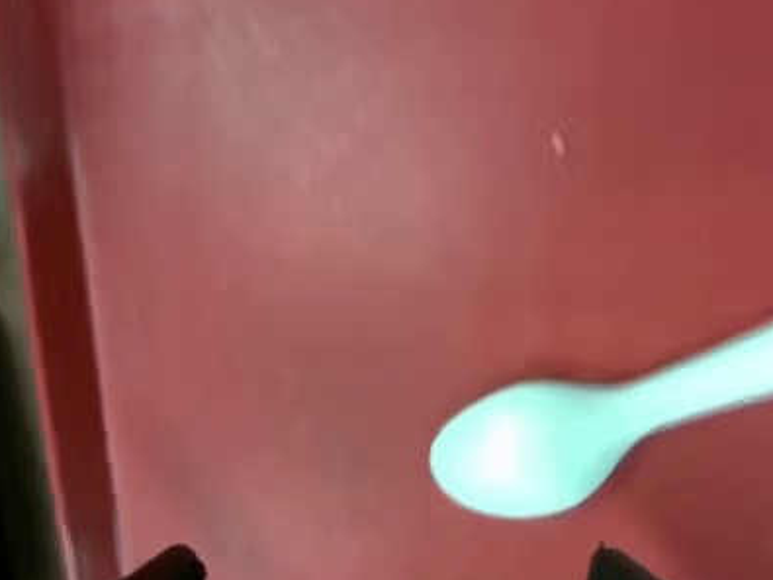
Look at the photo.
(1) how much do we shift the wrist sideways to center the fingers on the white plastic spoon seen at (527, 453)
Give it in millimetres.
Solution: 33 mm right.
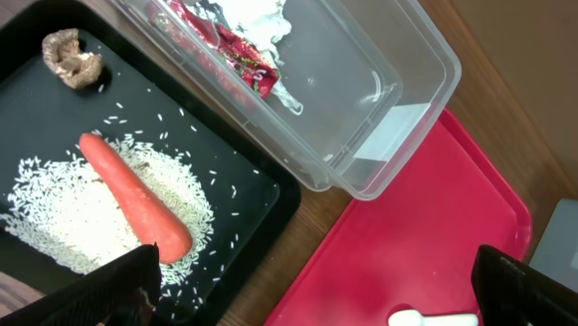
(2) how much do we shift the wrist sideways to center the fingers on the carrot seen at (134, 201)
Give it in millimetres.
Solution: 153 mm left.
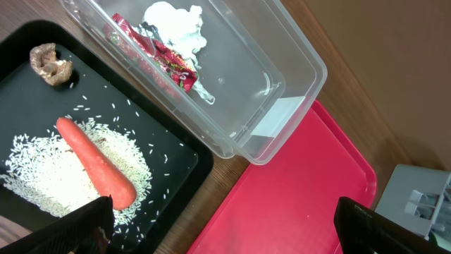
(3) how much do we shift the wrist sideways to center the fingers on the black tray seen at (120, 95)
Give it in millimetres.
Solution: 142 mm left.
